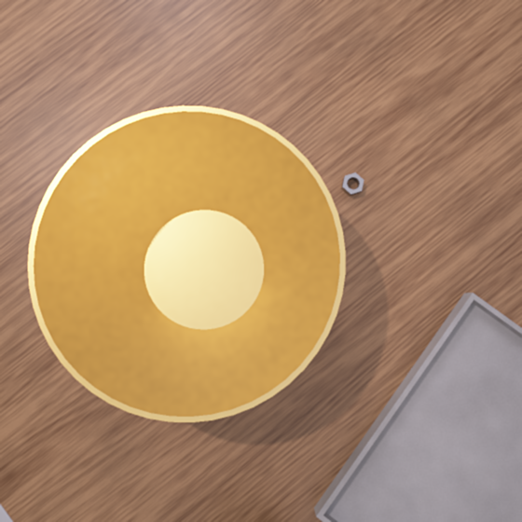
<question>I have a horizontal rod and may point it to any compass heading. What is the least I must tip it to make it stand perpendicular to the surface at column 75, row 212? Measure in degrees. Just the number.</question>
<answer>26</answer>
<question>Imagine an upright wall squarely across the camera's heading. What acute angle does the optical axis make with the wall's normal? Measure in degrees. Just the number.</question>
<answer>85</answer>
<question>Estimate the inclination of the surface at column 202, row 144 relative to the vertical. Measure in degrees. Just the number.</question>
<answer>27</answer>
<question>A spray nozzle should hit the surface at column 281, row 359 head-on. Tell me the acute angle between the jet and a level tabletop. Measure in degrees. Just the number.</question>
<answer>25</answer>
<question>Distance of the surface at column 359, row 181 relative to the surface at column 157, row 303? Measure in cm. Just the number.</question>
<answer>15</answer>
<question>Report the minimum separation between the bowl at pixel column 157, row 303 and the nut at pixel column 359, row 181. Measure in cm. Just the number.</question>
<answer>5</answer>
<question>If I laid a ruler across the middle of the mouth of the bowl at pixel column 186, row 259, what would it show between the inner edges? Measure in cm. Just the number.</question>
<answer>15</answer>
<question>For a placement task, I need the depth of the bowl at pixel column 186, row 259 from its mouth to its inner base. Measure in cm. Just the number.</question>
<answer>7</answer>
